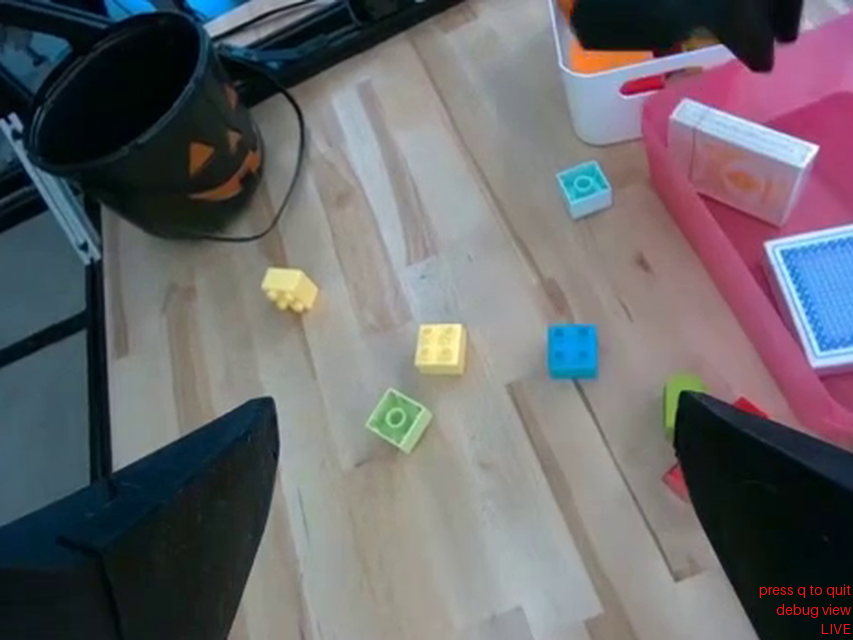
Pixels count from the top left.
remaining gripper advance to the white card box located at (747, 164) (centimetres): 30.9
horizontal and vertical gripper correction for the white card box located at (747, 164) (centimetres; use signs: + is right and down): (19.4, -1.7)
